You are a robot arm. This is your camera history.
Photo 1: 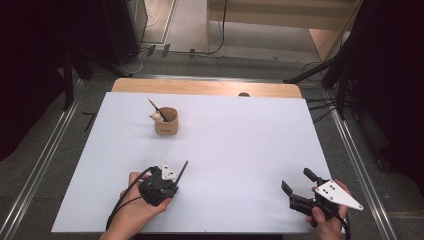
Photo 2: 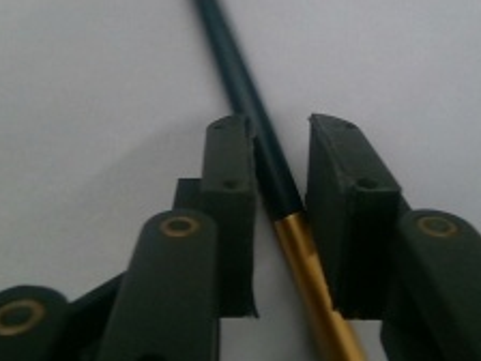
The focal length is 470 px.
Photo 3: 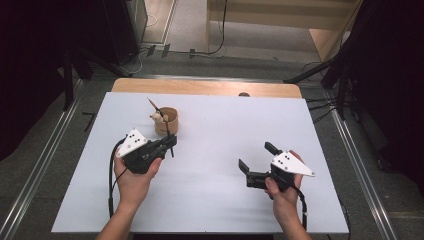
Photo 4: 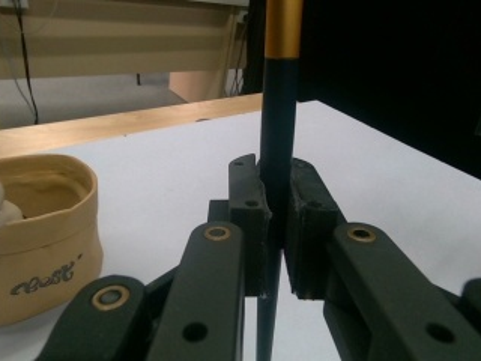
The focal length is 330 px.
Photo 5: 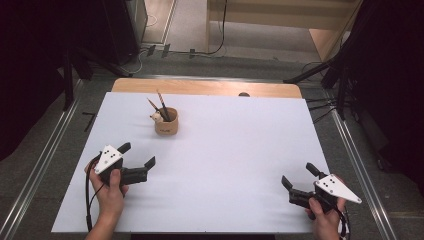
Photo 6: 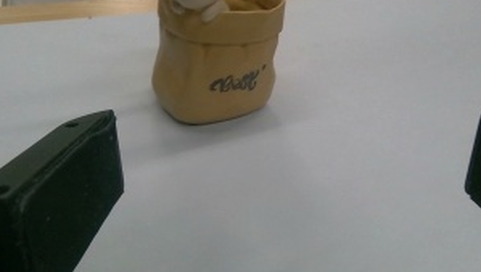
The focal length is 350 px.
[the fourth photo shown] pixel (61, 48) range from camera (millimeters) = 1351
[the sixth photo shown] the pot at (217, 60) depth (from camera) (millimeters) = 199
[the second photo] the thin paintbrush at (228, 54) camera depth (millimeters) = 112
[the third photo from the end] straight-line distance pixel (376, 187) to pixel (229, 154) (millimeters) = 188
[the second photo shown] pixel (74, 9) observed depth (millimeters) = 115
